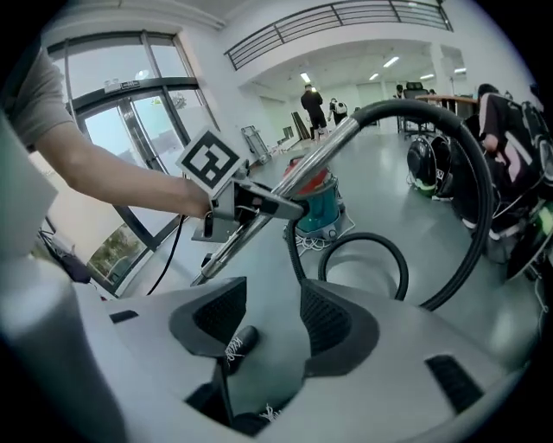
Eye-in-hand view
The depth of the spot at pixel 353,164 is 148.8 cm.
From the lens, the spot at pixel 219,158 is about 14.1 cm away.
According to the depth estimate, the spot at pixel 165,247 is 154.9 cm from the camera.
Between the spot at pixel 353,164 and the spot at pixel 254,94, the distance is 437.3 cm.
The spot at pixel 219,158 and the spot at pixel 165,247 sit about 212.1 cm from each other.
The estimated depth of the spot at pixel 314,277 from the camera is 60.1 cm.
